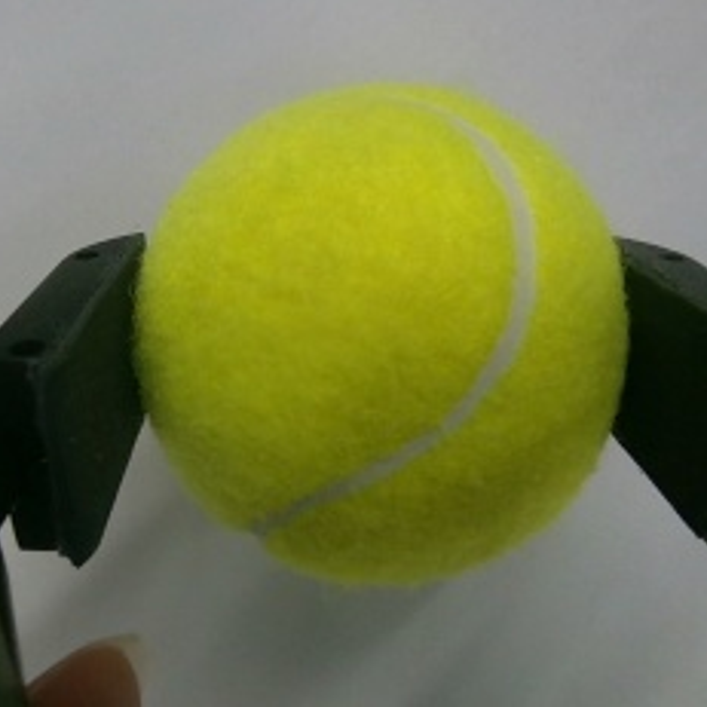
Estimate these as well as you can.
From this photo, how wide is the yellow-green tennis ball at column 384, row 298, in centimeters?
Best guess: 6.7 centimeters.
